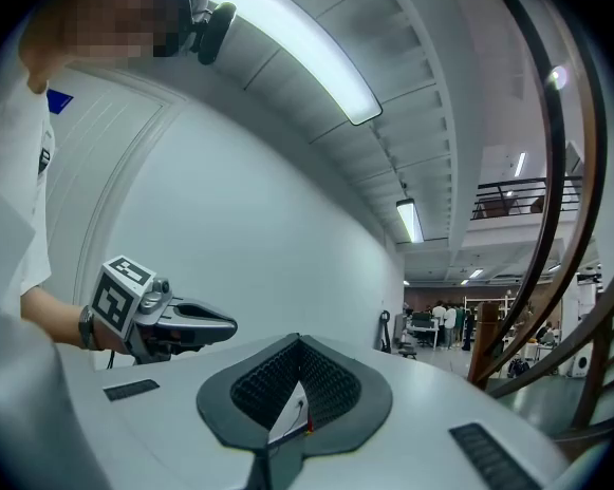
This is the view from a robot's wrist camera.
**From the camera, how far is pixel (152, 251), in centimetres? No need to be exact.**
approx. 49 cm

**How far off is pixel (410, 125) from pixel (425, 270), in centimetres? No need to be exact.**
approx. 562 cm

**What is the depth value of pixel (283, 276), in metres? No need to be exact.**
approx. 0.98 m

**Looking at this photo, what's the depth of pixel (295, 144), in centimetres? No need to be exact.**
approx. 121 cm

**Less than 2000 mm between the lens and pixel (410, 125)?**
yep

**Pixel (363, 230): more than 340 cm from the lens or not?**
nope

